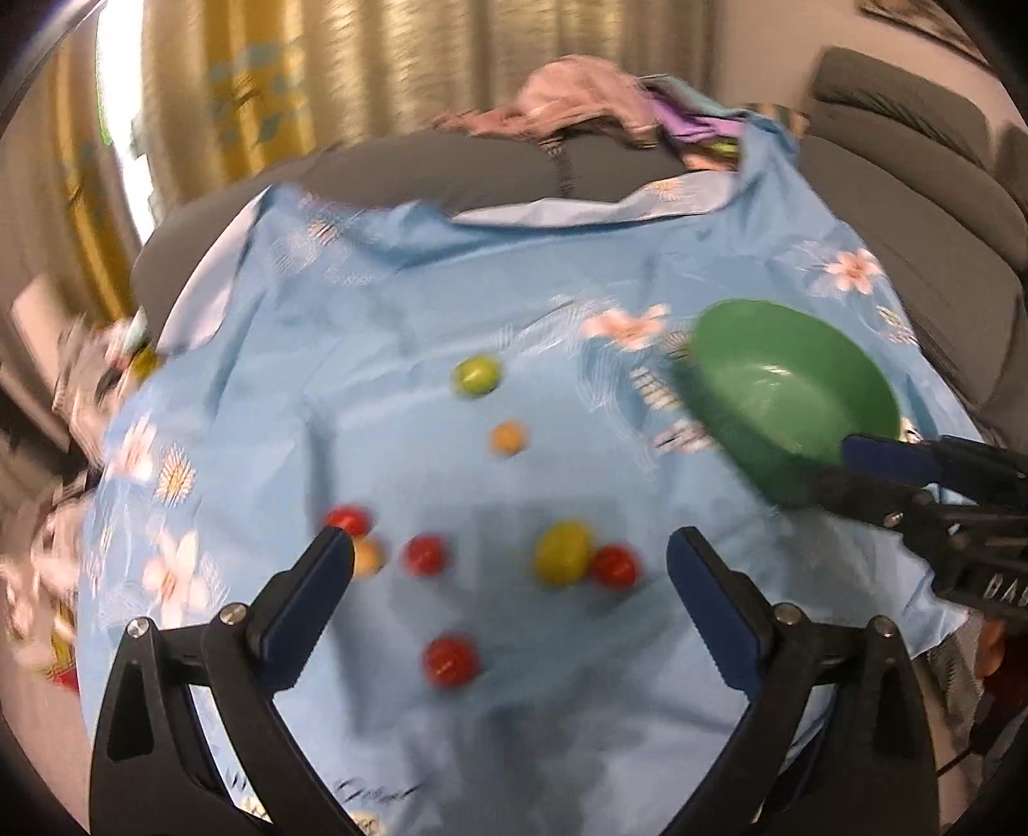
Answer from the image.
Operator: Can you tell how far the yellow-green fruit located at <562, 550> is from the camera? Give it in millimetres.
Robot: 216
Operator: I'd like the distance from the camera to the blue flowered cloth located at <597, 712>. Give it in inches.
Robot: 6.2
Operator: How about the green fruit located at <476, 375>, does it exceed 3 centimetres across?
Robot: yep
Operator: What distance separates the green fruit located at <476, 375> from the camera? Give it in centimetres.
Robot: 33.3
